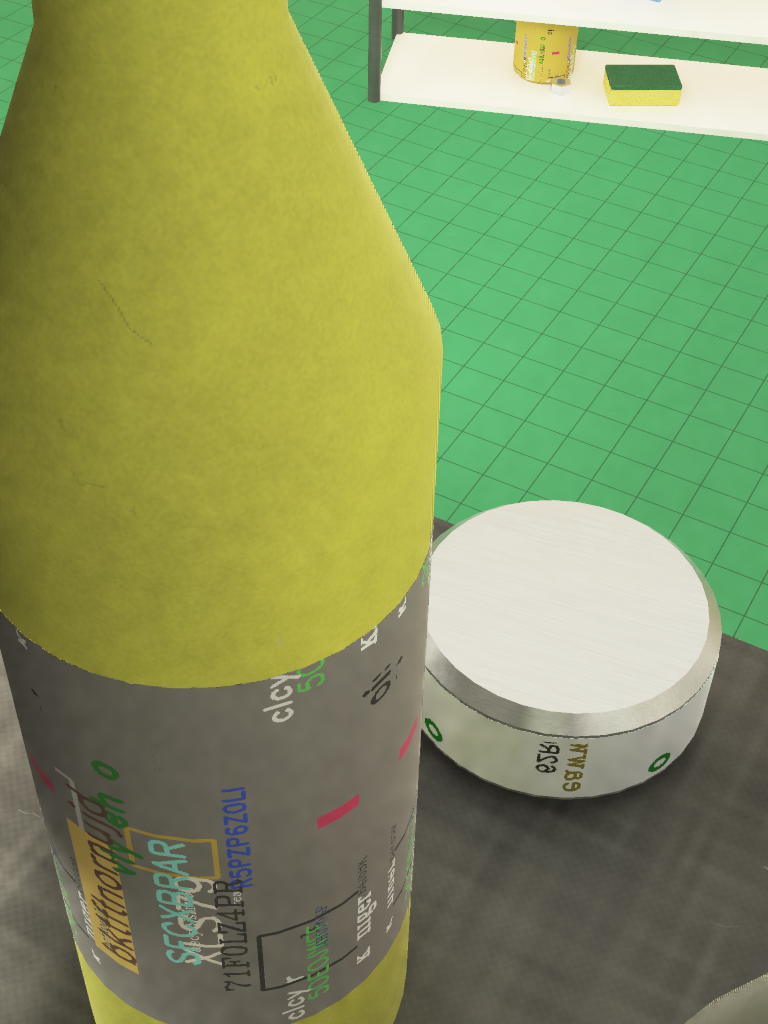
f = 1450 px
what is distance of point x=379, y=183 to the camera
No need to be exact. -> 182 cm
So how much further back is the can located at x=565, y=649 than point x=248, y=507, then? No need to be exact. -> 18 cm
distance from the can located at x=565, y=649 to point x=379, y=183? No need to be exact. -> 151 cm
For my depth test, please say which of point x=633, y=984 and point x=543, y=490 is the farther object. -> point x=543, y=490
Assess if point x=521, y=89 is at a larger distance from the camera than point x=581, y=635. -> yes
Find the depth of point x=529, y=714. No need to be exact. -> 36 cm
Can you measure point x=529, y=714 to point x=543, y=490? No need to be exact. -> 107 cm
